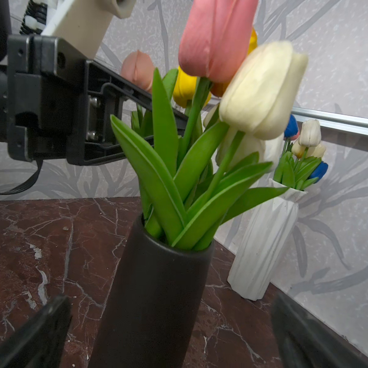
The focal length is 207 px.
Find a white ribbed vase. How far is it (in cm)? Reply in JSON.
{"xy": [263, 242], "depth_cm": 41.5}
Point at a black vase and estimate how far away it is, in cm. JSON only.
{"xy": [152, 303], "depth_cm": 15.8}
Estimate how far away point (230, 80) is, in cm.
11.3
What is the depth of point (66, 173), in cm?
68.5
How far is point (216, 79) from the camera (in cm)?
11.2
